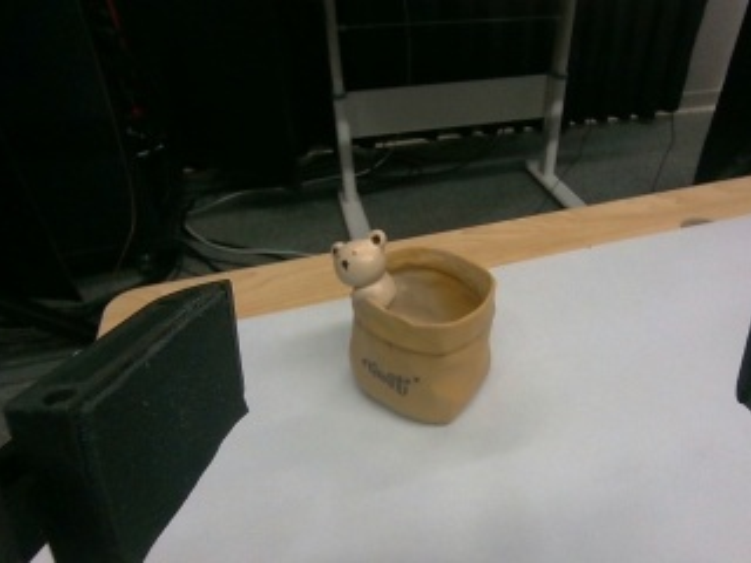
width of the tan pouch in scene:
7.4 cm
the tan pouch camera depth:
25.5 cm
